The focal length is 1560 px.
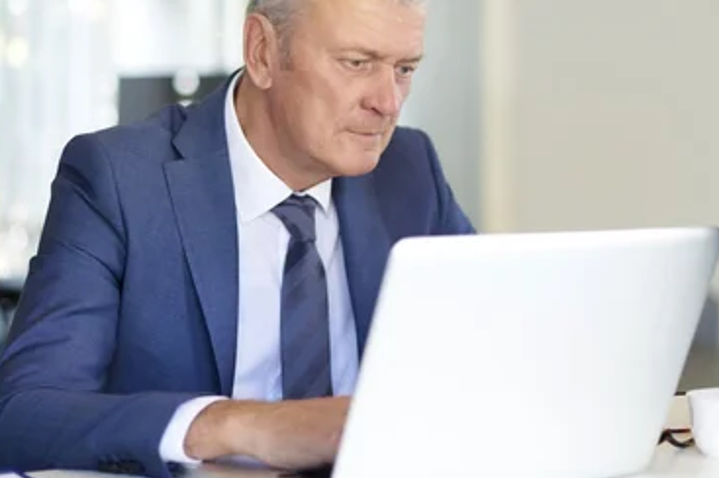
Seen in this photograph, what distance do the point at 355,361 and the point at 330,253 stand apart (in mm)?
162

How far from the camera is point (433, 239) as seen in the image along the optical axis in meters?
1.34

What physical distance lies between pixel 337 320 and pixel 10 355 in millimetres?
534

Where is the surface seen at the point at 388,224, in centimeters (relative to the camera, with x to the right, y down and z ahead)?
(4, -2, 234)

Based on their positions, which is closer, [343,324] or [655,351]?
[655,351]

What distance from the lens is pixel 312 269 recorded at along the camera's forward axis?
2200 mm

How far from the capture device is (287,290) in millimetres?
2171

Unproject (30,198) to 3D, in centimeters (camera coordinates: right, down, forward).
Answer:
(-97, -12, 458)

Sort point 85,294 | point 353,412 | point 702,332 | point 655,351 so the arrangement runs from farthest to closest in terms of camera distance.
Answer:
1. point 702,332
2. point 85,294
3. point 655,351
4. point 353,412

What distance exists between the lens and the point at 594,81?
201 inches

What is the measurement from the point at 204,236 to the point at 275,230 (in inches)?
6.0

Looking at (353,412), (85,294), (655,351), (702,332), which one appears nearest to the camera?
(353,412)

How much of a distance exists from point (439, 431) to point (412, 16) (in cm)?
86

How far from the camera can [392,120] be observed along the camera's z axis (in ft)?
7.23

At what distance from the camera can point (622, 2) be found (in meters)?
5.01

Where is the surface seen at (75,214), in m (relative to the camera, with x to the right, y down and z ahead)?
(-0.38, -0.03, 2.07)

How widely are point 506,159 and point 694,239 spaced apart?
3877 mm

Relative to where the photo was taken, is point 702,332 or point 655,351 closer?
point 655,351

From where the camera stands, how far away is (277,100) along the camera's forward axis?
7.34ft

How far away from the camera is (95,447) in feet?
5.39

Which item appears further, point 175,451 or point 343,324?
point 343,324

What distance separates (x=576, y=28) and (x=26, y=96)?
72.6 inches

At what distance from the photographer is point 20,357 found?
1902mm
